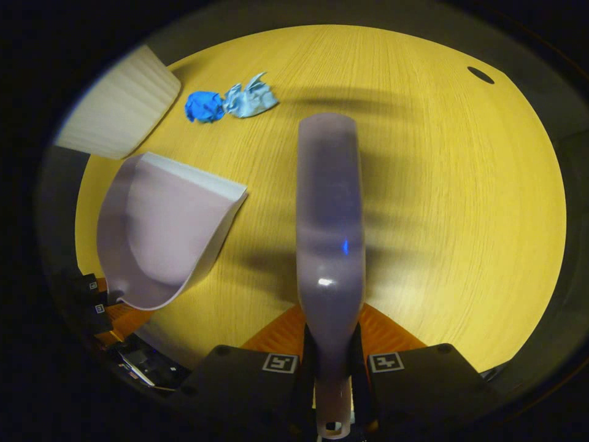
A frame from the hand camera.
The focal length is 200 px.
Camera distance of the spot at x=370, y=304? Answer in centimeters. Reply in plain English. The spot at x=370, y=304 lies at roughly 12.5 cm from the camera.
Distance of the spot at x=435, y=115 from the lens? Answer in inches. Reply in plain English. The camera sees the spot at x=435, y=115 at a depth of 4.8 in.
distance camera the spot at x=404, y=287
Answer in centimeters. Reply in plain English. The depth of the spot at x=404, y=287 is 12.0 cm.
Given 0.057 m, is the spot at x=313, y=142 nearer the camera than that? No.
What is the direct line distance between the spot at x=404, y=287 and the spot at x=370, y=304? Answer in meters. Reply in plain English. A straight line from the spot at x=404, y=287 to the spot at x=370, y=304 would be 0.029 m long.
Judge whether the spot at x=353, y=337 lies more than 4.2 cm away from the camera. Yes.
